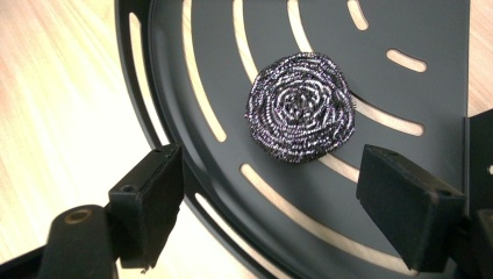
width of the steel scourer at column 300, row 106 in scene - 5 centimetres
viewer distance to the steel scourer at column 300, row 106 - 13 centimetres
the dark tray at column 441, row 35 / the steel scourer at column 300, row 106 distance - 11 centimetres
